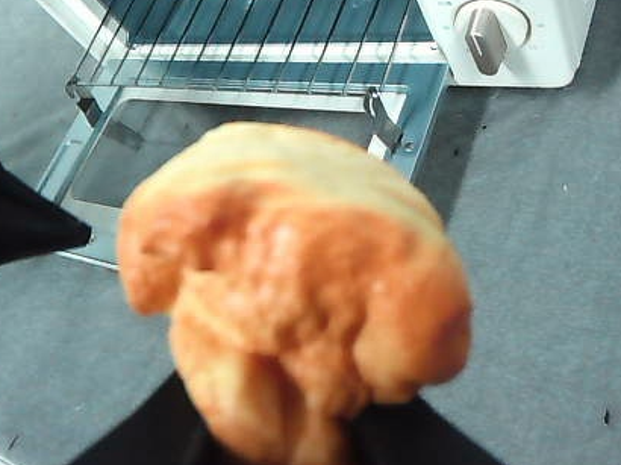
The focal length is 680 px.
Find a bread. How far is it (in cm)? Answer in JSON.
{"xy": [291, 287], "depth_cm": 7.8}
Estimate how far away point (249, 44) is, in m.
0.489
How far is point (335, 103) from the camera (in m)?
0.430
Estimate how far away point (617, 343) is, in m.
0.314
